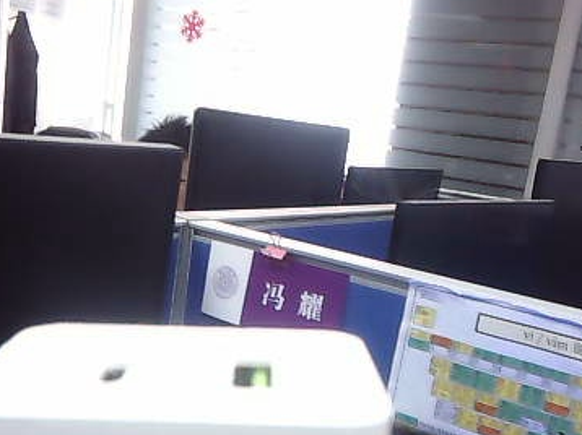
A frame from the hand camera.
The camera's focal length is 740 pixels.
Tell me the distance between the point at (83, 122) and the point at (220, 179). I need it in m. Round it. Tell me briefly. 1.5 m or so.
How far into the scene is the point at (231, 91), counting from the camera (m)? Round it. Tell me briefly. Around 2.2 m.
How far back from the lens is the point at (226, 88) (m)? Round it. Tell me briefly. Somewhere near 2.2 m.
Distance to the point at (20, 80) exceeds distance to the point at (220, 179) by how much (m)? Round it. Tell me briefly. It's 1.3 m deeper.
Quick one: depth of the point at (91, 206) (m)? Round it. Tell me briefly. Around 0.5 m.
Order the point at (83, 122) and the point at (121, 192) by distance to the camera: which is closest? Tell me briefly. The point at (121, 192) is closer.
Judging from the image, how far is the point at (91, 206) from the point at (231, 91) (m)? Round it. Tell me briefly. About 1.8 m.
